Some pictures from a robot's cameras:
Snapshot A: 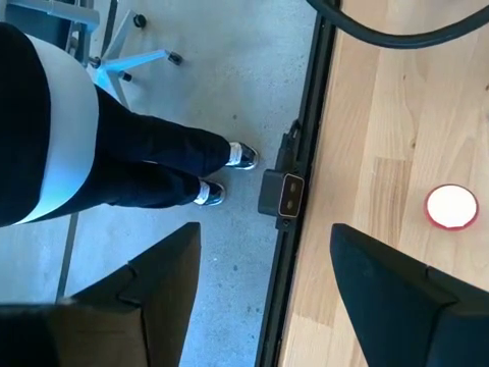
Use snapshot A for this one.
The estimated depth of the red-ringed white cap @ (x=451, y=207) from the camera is 0.216 m.
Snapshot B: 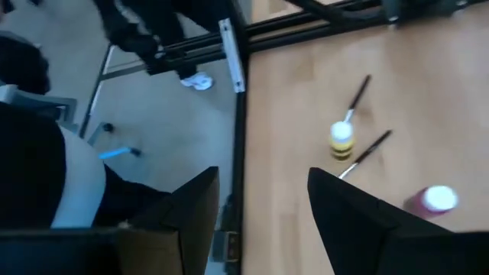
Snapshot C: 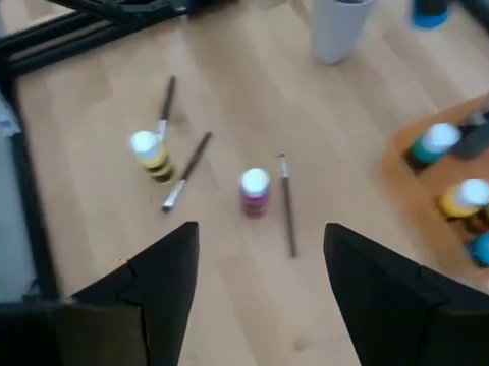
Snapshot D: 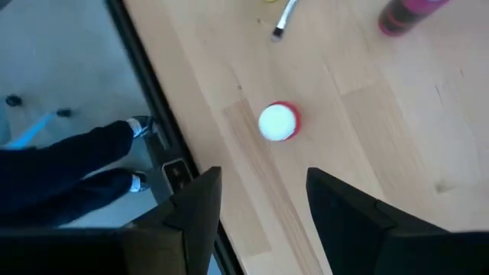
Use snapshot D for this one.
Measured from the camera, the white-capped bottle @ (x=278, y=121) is 0.184 m away.
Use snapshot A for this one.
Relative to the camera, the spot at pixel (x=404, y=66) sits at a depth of 0.332 m.
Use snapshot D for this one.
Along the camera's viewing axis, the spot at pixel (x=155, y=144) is 0.293 m out.
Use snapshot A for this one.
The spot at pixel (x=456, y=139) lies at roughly 0.304 m from the camera.
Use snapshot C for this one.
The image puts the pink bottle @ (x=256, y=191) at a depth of 0.342 m.
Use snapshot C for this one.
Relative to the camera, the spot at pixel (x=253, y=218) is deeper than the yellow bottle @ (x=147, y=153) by 0.063 m.
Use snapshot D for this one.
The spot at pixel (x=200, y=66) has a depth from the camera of 0.304 m.
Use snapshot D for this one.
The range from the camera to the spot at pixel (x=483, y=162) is 0.235 m.
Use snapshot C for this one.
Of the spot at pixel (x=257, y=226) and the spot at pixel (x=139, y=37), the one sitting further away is the spot at pixel (x=139, y=37).
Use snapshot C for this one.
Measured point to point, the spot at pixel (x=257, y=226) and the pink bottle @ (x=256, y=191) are 0.099 m apart.
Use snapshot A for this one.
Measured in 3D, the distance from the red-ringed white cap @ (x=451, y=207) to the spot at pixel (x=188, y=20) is 1.678 m.
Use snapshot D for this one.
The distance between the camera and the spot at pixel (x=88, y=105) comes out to 1.374 m.
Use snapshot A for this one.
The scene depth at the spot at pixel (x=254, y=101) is 1.387 m.
